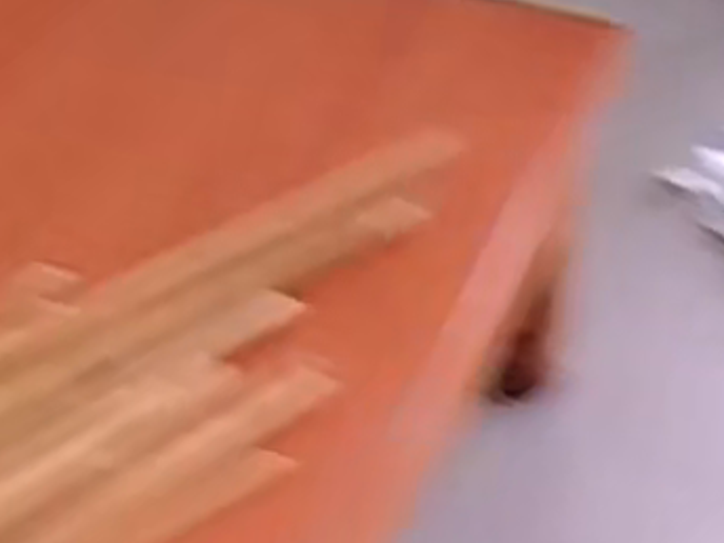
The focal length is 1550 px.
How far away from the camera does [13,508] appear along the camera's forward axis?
0.525 metres

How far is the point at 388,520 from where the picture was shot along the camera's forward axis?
58.3cm

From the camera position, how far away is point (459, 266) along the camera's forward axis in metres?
0.603

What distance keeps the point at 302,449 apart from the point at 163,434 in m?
0.048

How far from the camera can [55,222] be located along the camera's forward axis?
68.2cm

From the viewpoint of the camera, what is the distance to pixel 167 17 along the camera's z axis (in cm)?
74.5

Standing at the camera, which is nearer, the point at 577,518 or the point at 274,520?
the point at 274,520

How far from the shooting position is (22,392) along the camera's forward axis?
549 mm

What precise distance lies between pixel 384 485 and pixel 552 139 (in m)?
0.181

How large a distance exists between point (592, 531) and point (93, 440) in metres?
0.350

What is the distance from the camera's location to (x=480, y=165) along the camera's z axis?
2.072ft

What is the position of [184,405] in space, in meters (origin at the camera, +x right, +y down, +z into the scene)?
(-0.062, 0.047, 0.548)

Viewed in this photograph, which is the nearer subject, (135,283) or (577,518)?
(135,283)

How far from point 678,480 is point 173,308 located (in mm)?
350

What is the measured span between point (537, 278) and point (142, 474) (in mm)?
254

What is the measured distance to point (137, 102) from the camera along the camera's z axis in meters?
0.719

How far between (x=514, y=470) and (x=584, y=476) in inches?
1.45

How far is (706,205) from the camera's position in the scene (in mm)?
917

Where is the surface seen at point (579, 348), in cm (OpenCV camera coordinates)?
(12.2, 4.3, 87.1)

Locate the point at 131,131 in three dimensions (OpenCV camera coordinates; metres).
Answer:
(-0.106, -0.064, 0.710)
